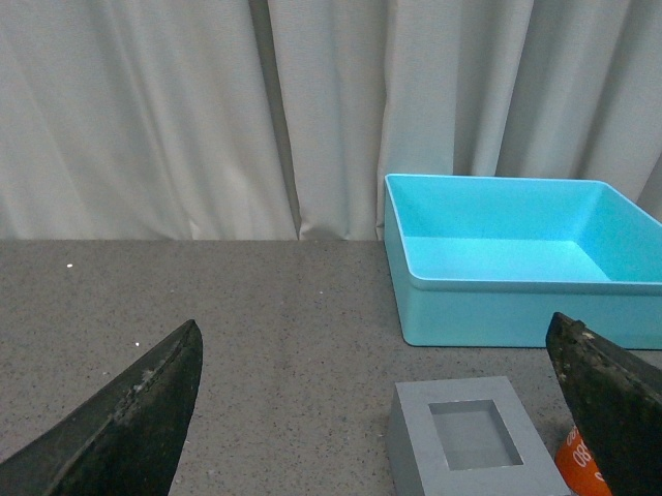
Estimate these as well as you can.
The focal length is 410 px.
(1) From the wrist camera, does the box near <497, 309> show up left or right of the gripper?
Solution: right
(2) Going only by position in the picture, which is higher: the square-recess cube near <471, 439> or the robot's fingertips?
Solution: the robot's fingertips
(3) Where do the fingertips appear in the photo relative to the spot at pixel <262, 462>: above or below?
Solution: above
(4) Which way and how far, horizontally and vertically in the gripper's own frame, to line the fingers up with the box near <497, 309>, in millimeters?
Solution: right: 154; down: 183
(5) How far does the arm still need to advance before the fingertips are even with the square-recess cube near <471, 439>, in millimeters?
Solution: 107
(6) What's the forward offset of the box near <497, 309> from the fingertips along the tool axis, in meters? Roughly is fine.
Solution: 0.24
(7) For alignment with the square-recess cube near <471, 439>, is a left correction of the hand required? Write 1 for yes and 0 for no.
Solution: 0
